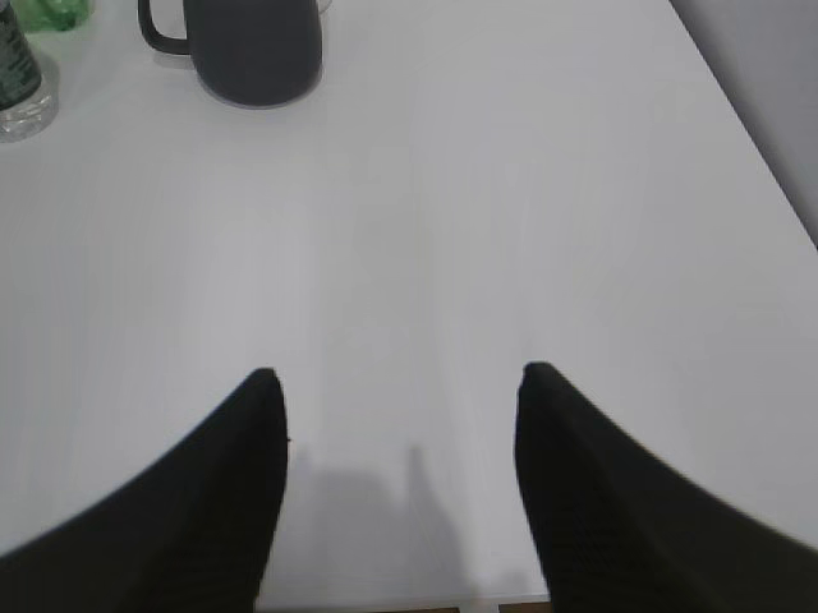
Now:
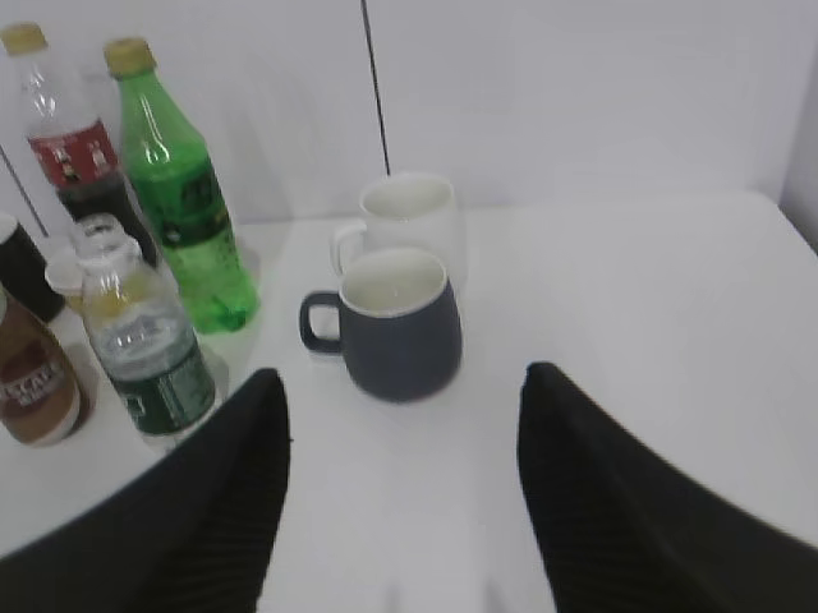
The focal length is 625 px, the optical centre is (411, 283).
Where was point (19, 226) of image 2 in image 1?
out of view
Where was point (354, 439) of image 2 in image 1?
[207, 140]
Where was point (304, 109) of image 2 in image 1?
out of view
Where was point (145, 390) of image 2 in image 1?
out of view
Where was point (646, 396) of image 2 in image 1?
[502, 115]
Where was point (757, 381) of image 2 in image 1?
[603, 106]
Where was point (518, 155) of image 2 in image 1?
out of view
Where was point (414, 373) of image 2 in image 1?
[272, 74]
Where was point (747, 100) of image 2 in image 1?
out of view
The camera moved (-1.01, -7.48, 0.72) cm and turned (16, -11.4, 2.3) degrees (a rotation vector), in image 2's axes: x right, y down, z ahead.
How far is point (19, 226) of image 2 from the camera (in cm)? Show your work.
In image 1: out of view, so can't triangulate
Depth ≈ 55.6 cm
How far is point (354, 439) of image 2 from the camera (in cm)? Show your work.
In image 1: (207, 140)
Lens distortion: small
Corrected for the turn = (207, 140) rotated by (-16, 11.4, -2.3) degrees = (340, 325)
Disparity in y = 325 - 439 = -114 px
Pixels from centre = 325 - 283 = 42 px
Depth = (focal length * move down - pixels from centre * move ahead) / disparity = (625 * (-7.48) - 42 * 0.72) / (-114) = (-4675 - 30.24) / (-114) = -4705.24 / (-114) = 41.3 cm
